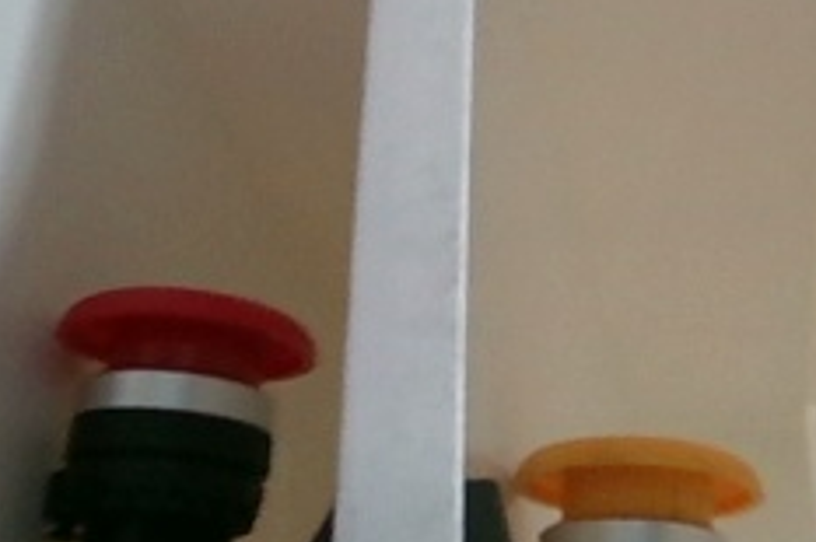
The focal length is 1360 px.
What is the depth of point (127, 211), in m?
0.218
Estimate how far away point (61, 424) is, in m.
0.200
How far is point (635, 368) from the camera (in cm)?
31.5
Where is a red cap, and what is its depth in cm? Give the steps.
Pixel: (197, 333)
Endpoints: (65, 318), (312, 349)
Span in pixels = sqrt((312 - 65)**2 + (349 - 318)**2) = 249 px
Real span ~ 3.6 cm
Depth = focal length * real span / span in pixels = 1360 * 3.6 / 249 = 19.7 cm
